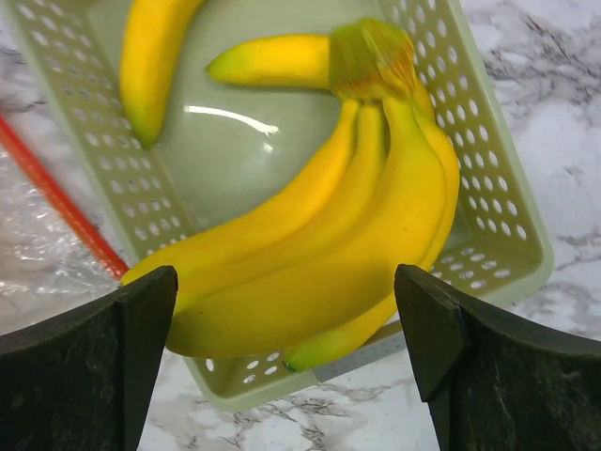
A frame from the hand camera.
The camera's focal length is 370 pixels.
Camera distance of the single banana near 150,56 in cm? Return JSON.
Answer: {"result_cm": 23.1}
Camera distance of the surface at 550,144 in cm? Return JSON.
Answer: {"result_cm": 26.3}
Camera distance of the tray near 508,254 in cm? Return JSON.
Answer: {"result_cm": 22.7}
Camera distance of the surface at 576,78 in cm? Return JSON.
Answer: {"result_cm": 25.6}
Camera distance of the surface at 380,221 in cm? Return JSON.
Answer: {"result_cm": 17.6}
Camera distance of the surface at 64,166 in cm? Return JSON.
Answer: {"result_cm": 28.0}
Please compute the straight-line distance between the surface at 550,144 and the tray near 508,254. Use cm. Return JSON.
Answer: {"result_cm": 9.8}
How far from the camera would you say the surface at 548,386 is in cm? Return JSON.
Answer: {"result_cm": 5.9}
